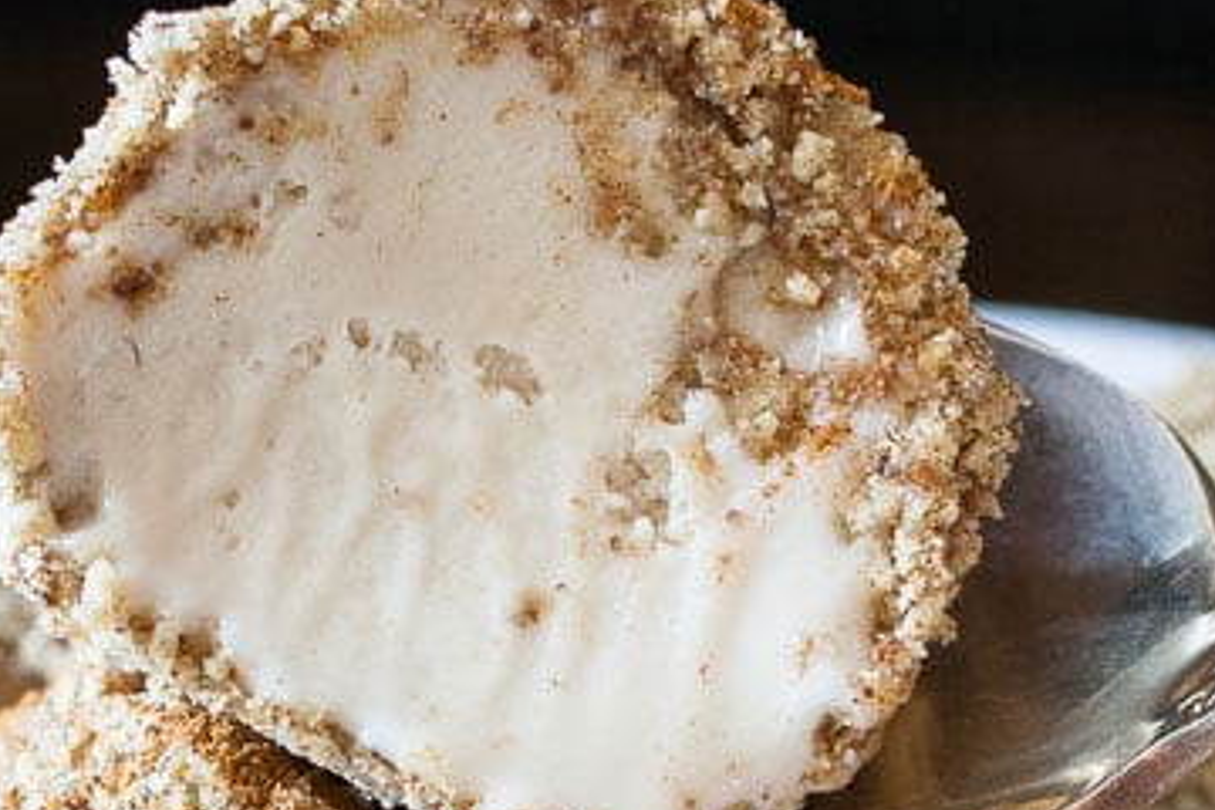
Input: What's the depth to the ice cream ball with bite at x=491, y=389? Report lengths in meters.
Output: About 0.303 m.
